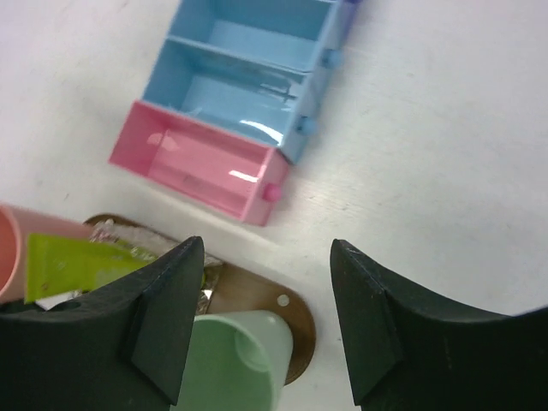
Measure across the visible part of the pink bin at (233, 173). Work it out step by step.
True size ≈ 18.1 cm
Edges: (123, 128), (281, 194)
Size in pixels = √((281 - 123)² + (194 - 128)²) = 171 px
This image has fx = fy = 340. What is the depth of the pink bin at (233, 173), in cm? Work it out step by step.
Depth = focal length × true size / size in pixels = 340 × 18.1 / 171 = 36.0 cm
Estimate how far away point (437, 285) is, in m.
0.323
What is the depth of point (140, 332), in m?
0.079
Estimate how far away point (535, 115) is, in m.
0.323
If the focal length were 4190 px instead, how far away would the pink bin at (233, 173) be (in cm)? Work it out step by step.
Depth = focal length × true size / size in pixels = 4190 × 18.1 / 171 = 443.5 cm
